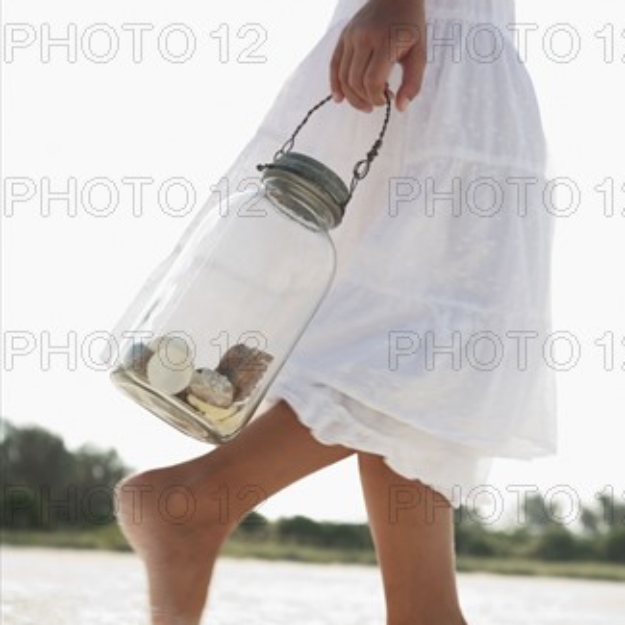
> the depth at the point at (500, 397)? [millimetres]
Approx. 1955 mm
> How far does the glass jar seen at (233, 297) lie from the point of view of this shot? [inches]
Approx. 77.3 in
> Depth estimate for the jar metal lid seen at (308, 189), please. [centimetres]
Approx. 182.2 cm
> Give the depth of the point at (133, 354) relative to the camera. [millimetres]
Approx. 1863 mm
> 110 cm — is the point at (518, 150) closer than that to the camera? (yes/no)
No
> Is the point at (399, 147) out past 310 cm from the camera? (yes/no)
No
